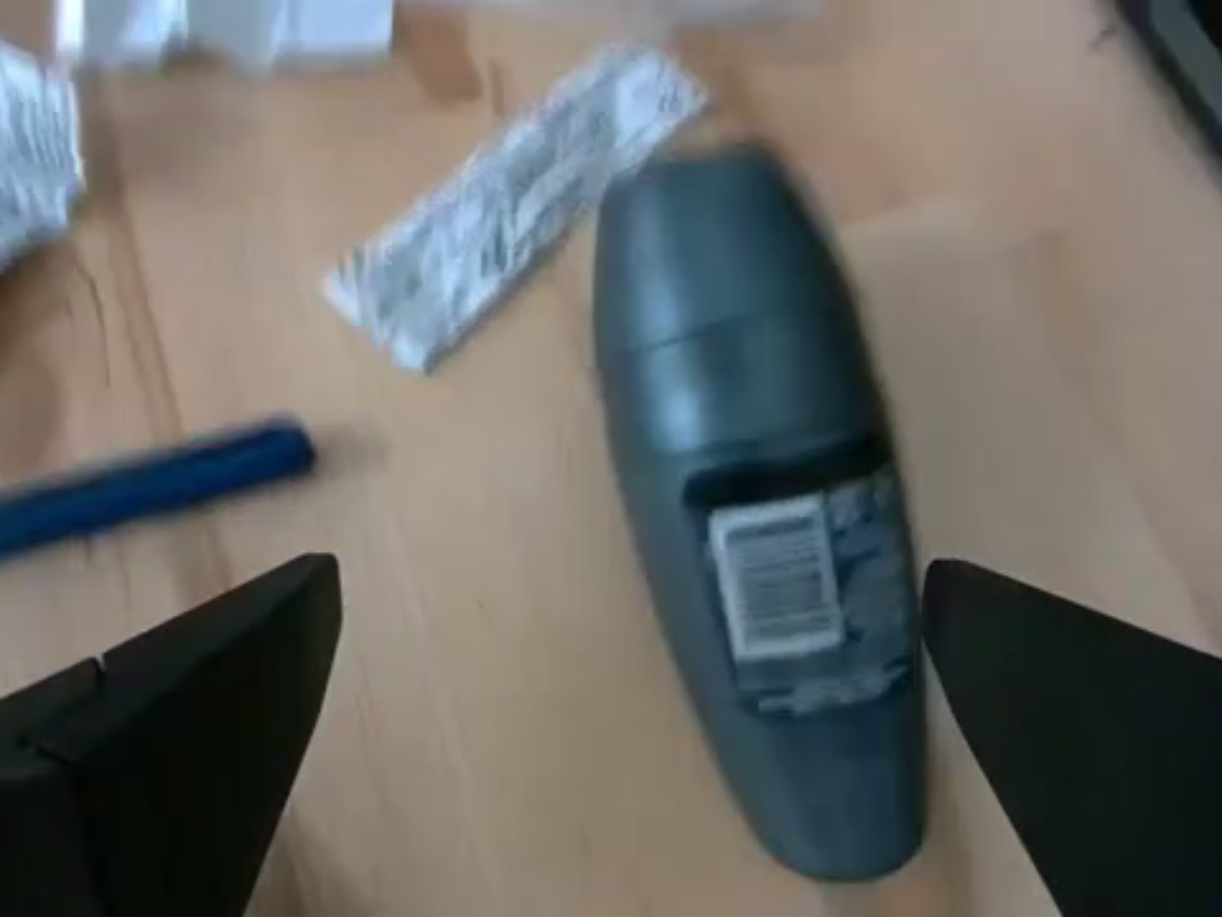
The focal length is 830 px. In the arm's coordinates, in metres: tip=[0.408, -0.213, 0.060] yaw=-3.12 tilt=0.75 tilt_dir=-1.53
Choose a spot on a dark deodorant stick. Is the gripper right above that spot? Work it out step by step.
Dark deodorant stick: at (759, 599)
Where the gripper would land: (621, 662)
Offset right in the image ≈ 0.018 m
Offset up in the image ≈ 0.004 m
Image right, in the arm's axes = (cos(yaw), sin(yaw)) = (cos(-3.12), sin(-3.12)) = (-1.000, -0.022)
Image up, in the arm's axes = (-sin(yaw), cos(yaw)) = (0.022, -1.000)
Move = offset right * image right + offset up * image up = 0.018 * (-1.000, -0.022) + 0.004 * (0.022, -1.000) = (-0.018, -0.004) m
Goal = tip + move = (0.408, -0.213) + (-0.018, -0.004) = (0.390, -0.217) m
Distance to move = sqrt((-0.018)^2 + (-0.004)^2) = 0.018 m
Lined up (within 0.02 m)? 0.018 < 0.02, so yes
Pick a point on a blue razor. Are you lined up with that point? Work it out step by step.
Blue razor: at (49, 513)
Where the gripper would land: (621, 662)
Offset right in the image ≈ -0.105 m
Offset up in the image ≈ 0.025 m
Image right, in the arm's axes = (cos(yaw), sin(yaw)) = (cos(-3.12), sin(-3.12)) = (-1.000, -0.022)
Image up, in the arm's axes = (-sin(yaw), cos(yaw)) = (0.022, -1.000)
Move = offset right * image right + offset up * image up = -0.105 * (-1.000, -0.022) + 0.025 * (0.022, -1.000) = (0.106, -0.023) m
Goal = tip + move = (0.408, -0.213) + (0.106, -0.023) = (0.514, -0.236) m
Distance to move = sqrt(0.106^2 + (-0.023)^2) = 0.108 m
Lined up (within 0.02 m)? 0.108 >= 0.02, so no
